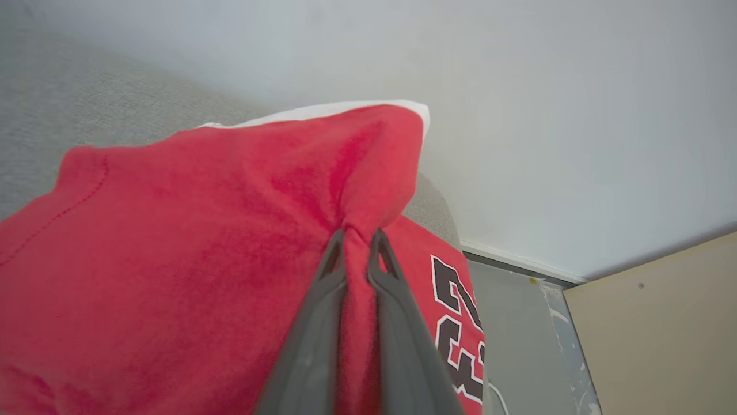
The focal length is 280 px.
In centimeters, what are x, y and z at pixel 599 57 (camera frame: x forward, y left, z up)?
(32.7, -27.9, 20.8)

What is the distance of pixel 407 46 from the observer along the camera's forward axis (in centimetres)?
32.8

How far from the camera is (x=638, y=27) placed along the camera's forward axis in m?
0.300

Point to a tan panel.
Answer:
(662, 323)

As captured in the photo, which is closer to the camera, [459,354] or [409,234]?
[459,354]

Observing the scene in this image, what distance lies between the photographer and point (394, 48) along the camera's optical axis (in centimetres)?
33.0

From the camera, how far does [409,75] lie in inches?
13.95

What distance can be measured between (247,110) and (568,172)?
1.638 ft

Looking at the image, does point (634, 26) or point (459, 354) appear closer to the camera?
point (459, 354)

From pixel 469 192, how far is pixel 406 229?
321 millimetres

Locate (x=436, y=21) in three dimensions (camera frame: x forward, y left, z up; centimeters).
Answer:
(30.6, -7.5, 23.0)

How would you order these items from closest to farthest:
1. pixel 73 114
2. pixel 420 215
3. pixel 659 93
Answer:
pixel 73 114 → pixel 420 215 → pixel 659 93

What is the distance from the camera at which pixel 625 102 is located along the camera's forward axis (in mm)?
369

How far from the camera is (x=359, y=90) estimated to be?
1.213 feet

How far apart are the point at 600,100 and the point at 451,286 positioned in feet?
1.196

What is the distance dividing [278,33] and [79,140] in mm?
241

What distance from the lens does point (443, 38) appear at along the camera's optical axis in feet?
1.049

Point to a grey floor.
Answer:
(517, 340)

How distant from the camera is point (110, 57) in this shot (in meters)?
0.215
